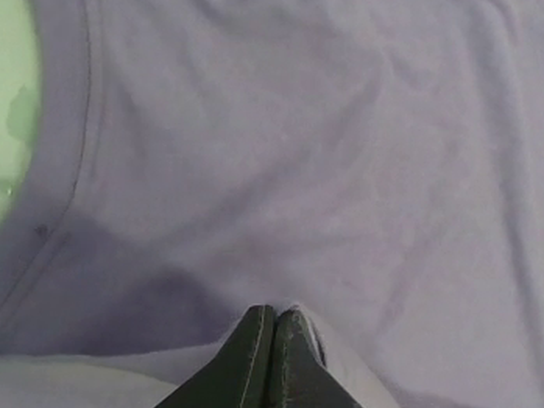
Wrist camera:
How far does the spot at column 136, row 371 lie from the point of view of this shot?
It's about 268 millimetres away.
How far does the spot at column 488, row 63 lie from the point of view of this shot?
It's about 350 millimetres away.
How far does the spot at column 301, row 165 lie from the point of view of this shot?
It's about 303 millimetres away.
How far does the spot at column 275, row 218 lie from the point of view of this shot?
It's about 300 millimetres away.
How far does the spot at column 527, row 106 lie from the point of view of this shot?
It's about 369 millimetres away.
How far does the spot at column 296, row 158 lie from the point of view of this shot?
It's about 302 millimetres away.
